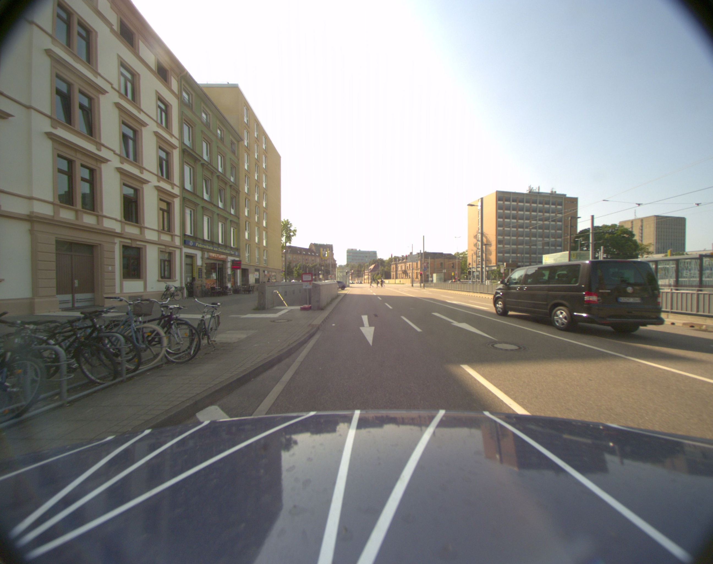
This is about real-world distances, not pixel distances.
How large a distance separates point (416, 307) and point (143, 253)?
1667 centimetres

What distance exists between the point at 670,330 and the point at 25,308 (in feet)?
65.9

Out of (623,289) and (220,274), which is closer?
(623,289)

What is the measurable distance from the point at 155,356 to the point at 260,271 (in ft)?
102

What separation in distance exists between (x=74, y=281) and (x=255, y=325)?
401 inches

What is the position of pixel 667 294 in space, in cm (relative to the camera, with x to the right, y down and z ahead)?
(659, 20, 533)

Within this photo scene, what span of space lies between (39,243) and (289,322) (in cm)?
1069

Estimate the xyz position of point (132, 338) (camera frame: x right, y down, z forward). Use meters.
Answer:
(-3.62, 0.86, 4.03)

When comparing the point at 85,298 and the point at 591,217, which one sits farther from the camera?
the point at 591,217

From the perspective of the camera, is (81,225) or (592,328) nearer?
(592,328)

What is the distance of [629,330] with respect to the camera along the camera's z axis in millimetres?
5356

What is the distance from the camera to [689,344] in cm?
631

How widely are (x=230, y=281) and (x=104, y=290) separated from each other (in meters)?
12.9

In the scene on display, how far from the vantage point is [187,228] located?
20.1 meters

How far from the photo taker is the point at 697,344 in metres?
6.33

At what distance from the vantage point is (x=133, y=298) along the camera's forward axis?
1445 centimetres

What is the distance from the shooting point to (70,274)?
37.8ft

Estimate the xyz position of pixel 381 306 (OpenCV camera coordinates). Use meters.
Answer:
(1.40, 1.31, 14.94)

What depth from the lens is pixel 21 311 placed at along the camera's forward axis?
380 inches

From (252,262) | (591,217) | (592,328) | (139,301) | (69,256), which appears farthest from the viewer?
(252,262)

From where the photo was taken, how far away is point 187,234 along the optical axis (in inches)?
788

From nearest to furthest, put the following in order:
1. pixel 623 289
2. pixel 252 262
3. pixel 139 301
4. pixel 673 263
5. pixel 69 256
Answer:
pixel 623 289 → pixel 69 256 → pixel 139 301 → pixel 673 263 → pixel 252 262

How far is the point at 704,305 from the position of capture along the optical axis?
324 inches
